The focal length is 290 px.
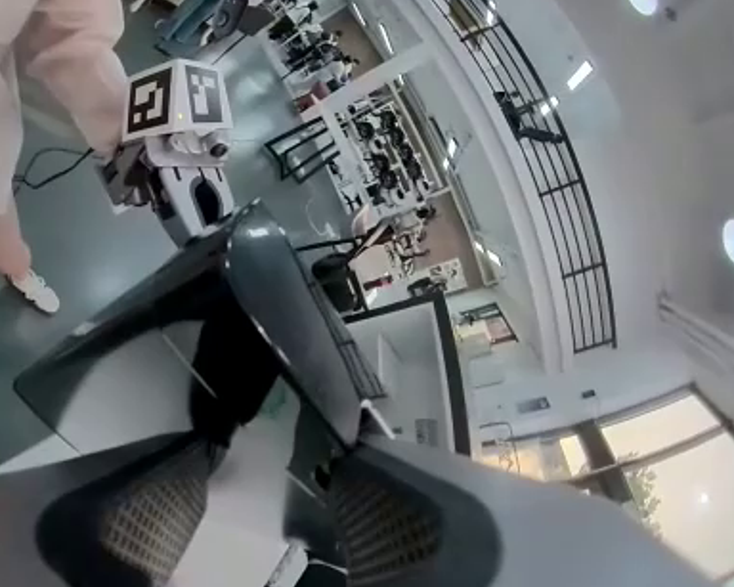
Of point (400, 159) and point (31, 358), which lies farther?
point (400, 159)

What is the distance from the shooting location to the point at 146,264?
112.9 centimetres

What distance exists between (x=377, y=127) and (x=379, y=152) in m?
0.40

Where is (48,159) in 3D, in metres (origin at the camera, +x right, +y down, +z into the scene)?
(-1.334, -0.627, 0.688)

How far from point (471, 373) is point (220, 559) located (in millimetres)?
5356

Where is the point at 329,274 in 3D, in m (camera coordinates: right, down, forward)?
(-0.257, -0.135, 2.041)

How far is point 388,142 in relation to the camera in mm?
4382

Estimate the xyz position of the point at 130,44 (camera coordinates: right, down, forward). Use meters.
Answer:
(-1.643, -2.019, 1.307)

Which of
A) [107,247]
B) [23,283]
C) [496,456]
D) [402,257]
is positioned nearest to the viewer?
[23,283]

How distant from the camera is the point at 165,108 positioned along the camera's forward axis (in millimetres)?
161

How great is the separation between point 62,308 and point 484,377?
18.638 ft

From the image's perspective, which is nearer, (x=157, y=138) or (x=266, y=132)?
(x=157, y=138)

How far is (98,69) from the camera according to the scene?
161 mm

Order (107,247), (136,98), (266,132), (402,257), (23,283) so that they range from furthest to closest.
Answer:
(402,257) > (266,132) > (107,247) > (23,283) > (136,98)

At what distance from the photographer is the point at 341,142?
2.72 m

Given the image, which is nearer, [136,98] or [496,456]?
[136,98]

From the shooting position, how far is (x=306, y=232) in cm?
306.6

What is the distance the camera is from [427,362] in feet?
2.19

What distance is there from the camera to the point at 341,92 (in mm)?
4087

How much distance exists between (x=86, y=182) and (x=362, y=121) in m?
4.29

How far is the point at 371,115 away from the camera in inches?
168.59

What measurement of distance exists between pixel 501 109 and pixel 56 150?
5.10 meters

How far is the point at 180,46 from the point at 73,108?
10.134 ft
